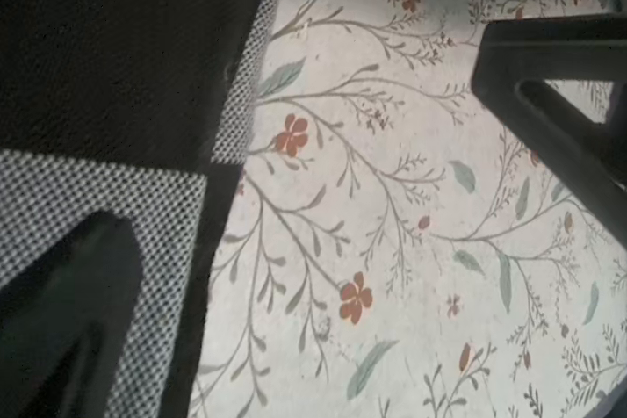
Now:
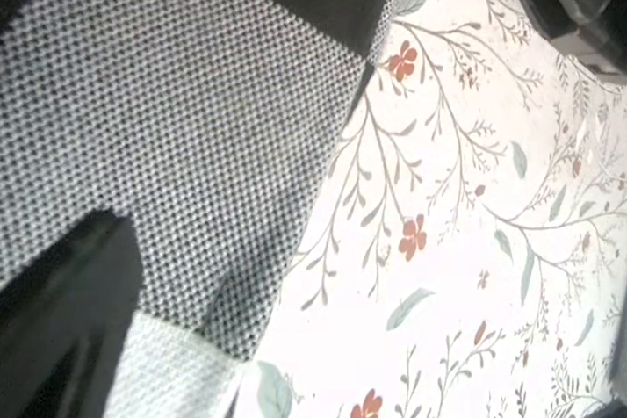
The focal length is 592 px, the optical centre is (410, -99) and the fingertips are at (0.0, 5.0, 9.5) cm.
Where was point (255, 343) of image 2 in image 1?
out of view
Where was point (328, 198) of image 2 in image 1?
[236, 301]
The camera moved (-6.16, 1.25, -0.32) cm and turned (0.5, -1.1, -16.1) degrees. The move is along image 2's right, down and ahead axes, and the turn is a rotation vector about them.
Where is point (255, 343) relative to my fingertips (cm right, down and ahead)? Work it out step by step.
Same point in image 1: out of view, so can't triangulate
Depth by eye: about 15.2 cm
Right of the camera: about -4.0 cm
Down from the camera: about 10.7 cm
Offset = (right, down, depth) - fingertips = (-4.0, 10.7, 15.2) - (0.0, 5.0, 9.5) = (-4.0, 5.7, 5.7) cm
Between the fingers? no
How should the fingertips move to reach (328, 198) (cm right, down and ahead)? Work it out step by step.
Same point in image 1: (236, 301)
Lens distortion: small
With the camera's turn undone = (236, 301) rotated by (-0.5, 1.1, 16.1) degrees = (143, 243)
Parallax in x = 143 - 328 = -185 px
Pixels from centre = 143 - 410 = -267 px
Depth = (focal length * move right - pixels from centre * move ahead) / parallax = (592 * (-6.16) - (-267) * (-0.32)) / (-185) = (-3646.72 - 85.44) / (-185) = -3732.16 / (-185) = 20.2 cm
Right of the camera: about -2.8 cm
Down from the camera: about 9.5 cm
Offset = (right, down, depth) - fingertips = (-2.8, 9.5, 20.2) - (0.0, 5.0, 9.5) = (-2.8, 4.5, 10.7) cm
Between the fingers? no
